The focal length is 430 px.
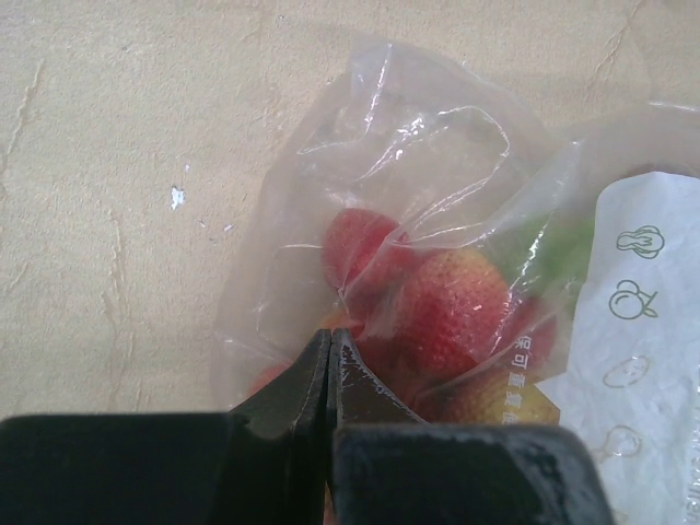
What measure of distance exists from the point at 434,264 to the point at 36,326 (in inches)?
5.99

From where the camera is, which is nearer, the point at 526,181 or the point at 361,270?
the point at 361,270

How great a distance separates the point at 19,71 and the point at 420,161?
15.8 centimetres

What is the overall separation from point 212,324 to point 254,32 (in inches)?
4.73

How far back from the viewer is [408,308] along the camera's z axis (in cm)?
13.9

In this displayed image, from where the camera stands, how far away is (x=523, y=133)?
0.673ft

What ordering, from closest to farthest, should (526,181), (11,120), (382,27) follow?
(11,120)
(382,27)
(526,181)

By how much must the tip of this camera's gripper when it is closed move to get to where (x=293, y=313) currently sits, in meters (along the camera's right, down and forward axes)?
(-0.019, -0.004, 0.037)

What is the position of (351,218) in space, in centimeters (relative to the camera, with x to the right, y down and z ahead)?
(-0.2, -1.9, 17.1)

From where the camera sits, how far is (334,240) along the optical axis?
0.554 feet

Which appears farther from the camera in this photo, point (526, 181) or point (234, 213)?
point (526, 181)

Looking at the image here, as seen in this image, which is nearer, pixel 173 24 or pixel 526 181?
pixel 173 24

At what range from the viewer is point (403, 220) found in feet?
0.636

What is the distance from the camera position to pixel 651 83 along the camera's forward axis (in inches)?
8.73

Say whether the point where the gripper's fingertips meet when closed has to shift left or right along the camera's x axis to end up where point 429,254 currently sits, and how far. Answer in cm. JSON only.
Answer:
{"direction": "right", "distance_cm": 3.4}

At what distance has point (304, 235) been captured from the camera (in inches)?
7.23

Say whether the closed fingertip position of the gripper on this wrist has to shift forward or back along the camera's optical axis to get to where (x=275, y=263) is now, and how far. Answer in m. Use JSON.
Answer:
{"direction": "forward", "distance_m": 0.034}

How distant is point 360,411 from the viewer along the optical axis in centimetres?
7.8

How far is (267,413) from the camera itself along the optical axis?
77 mm

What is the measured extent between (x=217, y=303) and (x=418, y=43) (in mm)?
143

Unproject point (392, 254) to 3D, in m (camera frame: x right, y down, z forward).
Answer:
(0.013, -0.004, 0.152)

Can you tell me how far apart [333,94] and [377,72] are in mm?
23

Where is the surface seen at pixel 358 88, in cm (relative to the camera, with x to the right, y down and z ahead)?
(0.1, -7.7, 18.3)

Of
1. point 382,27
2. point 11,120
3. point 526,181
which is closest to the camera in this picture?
point 11,120

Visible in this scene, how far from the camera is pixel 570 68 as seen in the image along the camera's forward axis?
208mm

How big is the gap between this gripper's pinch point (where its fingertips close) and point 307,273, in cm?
4.4

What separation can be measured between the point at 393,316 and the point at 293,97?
0.101m
